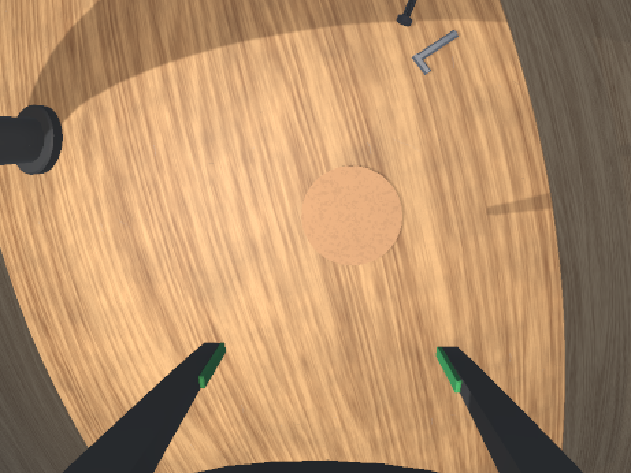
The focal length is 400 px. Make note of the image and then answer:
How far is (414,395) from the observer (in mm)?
426

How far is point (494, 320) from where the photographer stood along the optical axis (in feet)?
1.30

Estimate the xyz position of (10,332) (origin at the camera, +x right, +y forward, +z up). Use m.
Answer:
(-1.672, 1.695, -0.554)

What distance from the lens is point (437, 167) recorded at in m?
0.37

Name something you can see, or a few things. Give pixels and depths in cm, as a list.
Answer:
- bolt (408, 8): 33.0 cm
- coaster (352, 215): 38.7 cm
- hex key (431, 49): 33.9 cm

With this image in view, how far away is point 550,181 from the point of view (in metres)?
1.20

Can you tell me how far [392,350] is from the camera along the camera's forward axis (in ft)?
1.37

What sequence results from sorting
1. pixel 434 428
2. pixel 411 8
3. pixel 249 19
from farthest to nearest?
pixel 434 428 → pixel 249 19 → pixel 411 8

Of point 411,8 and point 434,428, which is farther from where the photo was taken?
point 434,428

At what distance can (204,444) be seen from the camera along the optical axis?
0.48m

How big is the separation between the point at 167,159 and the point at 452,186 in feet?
0.98

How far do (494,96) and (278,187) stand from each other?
0.775 ft

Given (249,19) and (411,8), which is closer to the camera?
(411,8)

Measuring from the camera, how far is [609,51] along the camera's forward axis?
1057 mm

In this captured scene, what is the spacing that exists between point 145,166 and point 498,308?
1.363 feet

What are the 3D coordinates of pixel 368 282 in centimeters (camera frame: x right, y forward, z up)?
(5.5, 40.4, -4.7)

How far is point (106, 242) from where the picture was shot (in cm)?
43.7

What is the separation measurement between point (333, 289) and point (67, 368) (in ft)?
1.39
